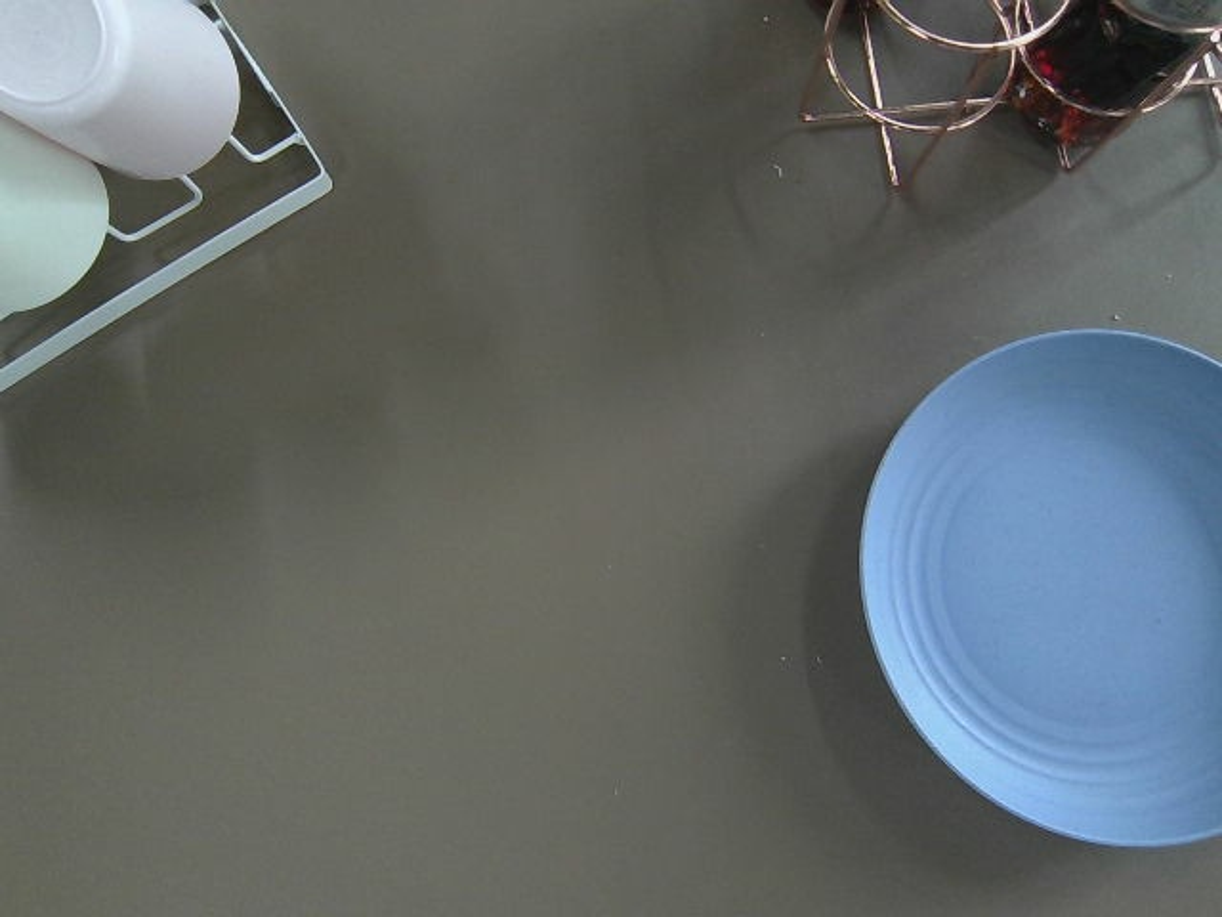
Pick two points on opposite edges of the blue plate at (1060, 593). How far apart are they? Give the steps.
True size ~ 21.6 cm
Opposite edges: (1040, 335), (1040, 826)
Size in pixels = 826 - 335 = 491 px
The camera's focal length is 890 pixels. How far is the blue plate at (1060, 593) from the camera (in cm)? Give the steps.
Distance = focal length * true size / size in pixels = 890 * 21.6 / 491 = 39.2 cm
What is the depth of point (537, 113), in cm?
45.4
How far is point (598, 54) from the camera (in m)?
0.460
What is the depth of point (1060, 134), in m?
0.441
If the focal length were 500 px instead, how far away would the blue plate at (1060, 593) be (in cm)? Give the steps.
Distance = focal length * true size / size in pixels = 500 * 21.6 / 491 = 22.0 cm
